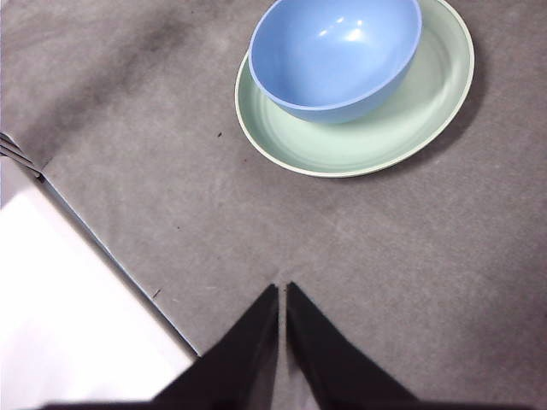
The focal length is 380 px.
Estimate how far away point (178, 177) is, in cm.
37.2
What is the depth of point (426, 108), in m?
0.313
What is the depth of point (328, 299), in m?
0.287
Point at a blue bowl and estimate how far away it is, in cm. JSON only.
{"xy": [329, 59], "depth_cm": 35.5}
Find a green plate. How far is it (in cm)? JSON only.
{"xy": [360, 147], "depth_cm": 32.1}
